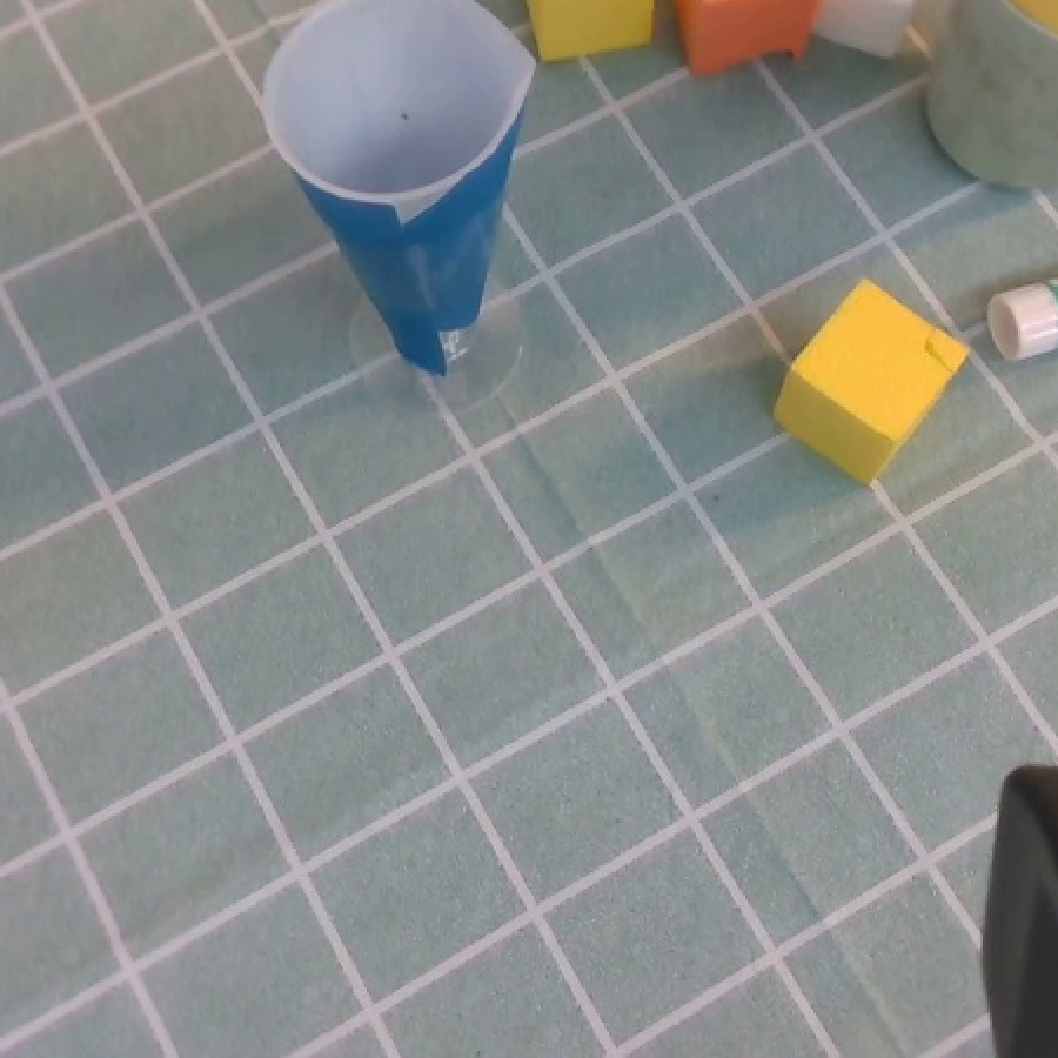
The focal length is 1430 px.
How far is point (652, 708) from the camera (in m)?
0.391
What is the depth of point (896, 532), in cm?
40.6
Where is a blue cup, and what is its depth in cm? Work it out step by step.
Pixel: (398, 88)
Edge pixels: (275, 144), (502, 195)
Span in pixels = sqrt((502 - 275)**2 + (195 - 144)**2) = 233 px
Real span ~ 5.2 cm
Depth = focal length * real span / span in pixels = 1430 * 5.2 / 233 = 31.9 cm
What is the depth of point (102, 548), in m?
0.410
